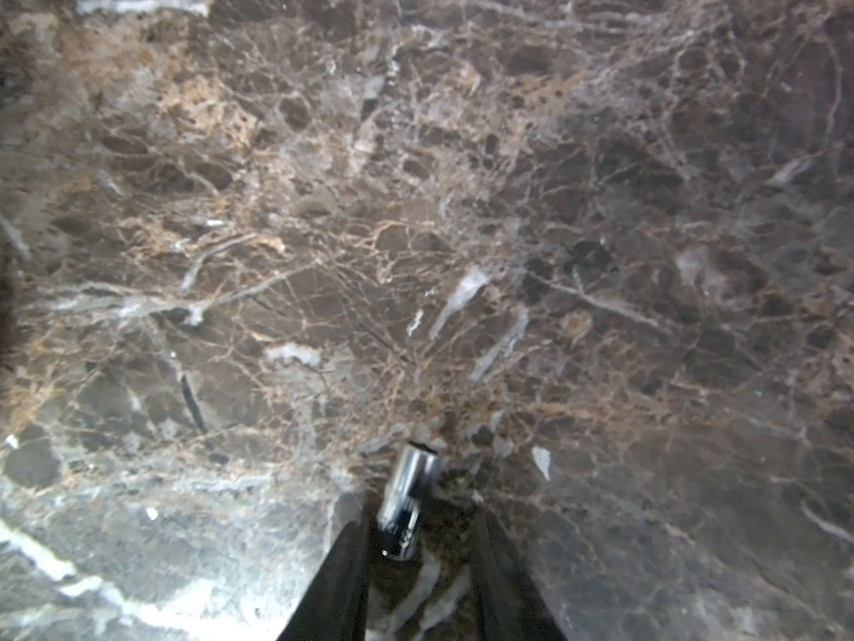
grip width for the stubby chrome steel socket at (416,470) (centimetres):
1.1
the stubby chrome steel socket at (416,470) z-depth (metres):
0.099
